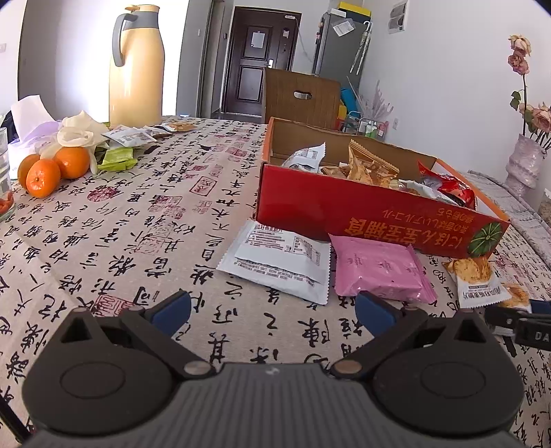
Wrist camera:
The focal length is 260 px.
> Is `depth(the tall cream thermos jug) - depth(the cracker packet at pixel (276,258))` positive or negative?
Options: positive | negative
positive
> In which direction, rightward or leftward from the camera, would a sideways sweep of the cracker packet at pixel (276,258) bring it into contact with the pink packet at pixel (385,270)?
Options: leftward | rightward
rightward
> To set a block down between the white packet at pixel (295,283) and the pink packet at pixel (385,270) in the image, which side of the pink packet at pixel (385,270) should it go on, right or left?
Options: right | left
left
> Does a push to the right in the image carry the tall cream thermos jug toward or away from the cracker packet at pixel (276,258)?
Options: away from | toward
toward
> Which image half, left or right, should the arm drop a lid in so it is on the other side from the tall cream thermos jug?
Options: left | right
right
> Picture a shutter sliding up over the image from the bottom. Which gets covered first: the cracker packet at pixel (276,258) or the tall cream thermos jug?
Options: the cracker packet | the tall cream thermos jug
the cracker packet
